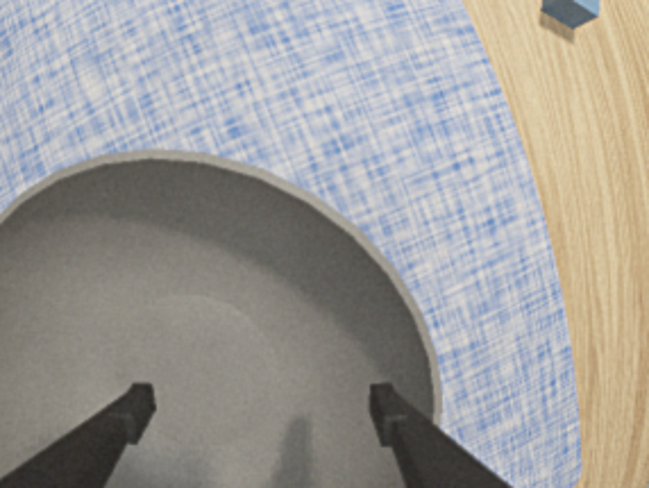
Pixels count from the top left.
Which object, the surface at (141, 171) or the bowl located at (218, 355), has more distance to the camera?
The bowl located at (218, 355).
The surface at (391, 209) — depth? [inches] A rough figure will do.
7 in.
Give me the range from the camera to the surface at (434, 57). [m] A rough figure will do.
0.18 m.
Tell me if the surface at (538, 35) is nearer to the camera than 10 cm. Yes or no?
No.
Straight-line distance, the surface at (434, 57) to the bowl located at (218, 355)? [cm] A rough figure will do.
17 cm.
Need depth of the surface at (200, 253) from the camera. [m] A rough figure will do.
0.17 m.
